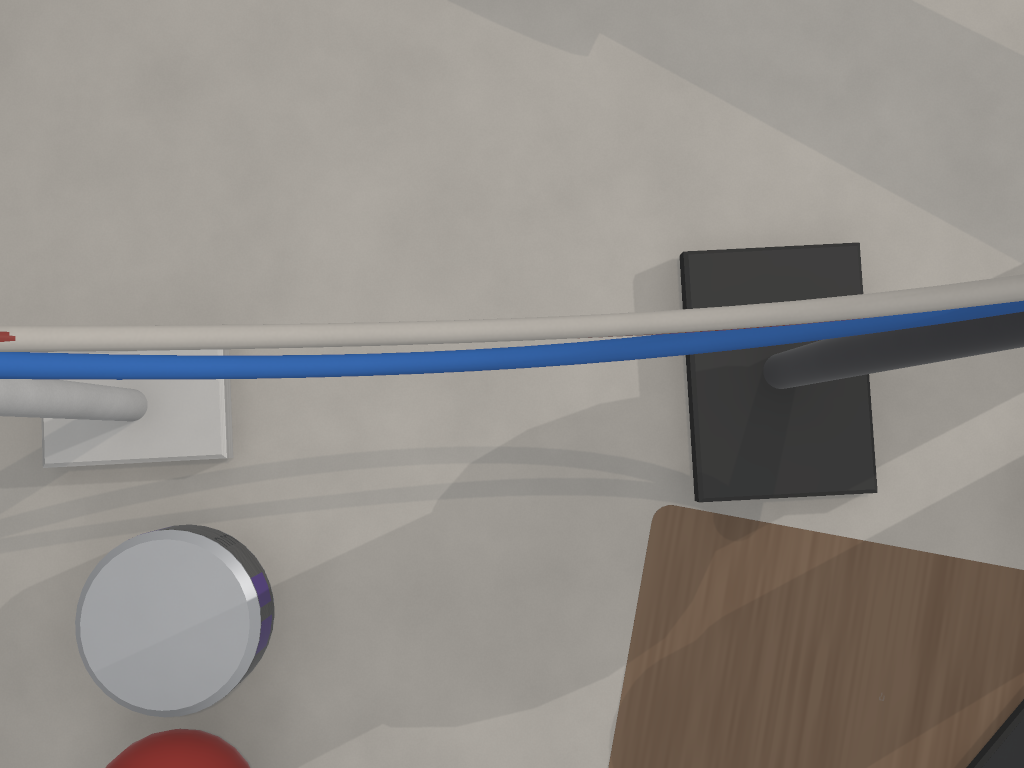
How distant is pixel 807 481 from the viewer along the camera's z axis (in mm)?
472

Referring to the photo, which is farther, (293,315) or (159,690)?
(293,315)

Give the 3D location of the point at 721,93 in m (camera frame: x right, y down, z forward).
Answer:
(0.106, -0.147, 0.497)

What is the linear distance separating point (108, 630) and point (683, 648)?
0.885 ft

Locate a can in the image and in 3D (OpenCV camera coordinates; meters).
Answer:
(174, 619), at (-0.153, 0.107, 0.448)

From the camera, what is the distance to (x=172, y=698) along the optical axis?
446 millimetres

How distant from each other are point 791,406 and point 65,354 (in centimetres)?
33.2

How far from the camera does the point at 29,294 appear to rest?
0.491m

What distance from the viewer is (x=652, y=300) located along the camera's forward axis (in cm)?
49.1

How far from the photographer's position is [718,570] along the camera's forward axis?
1.588 feet

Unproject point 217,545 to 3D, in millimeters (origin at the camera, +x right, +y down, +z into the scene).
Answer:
(-135, 74, 453)

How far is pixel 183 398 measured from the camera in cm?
47.3

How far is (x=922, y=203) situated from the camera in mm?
494

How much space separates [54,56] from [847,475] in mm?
445

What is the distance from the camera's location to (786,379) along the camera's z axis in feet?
1.453

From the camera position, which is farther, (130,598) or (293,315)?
(293,315)

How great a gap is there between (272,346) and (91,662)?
0.993 feet
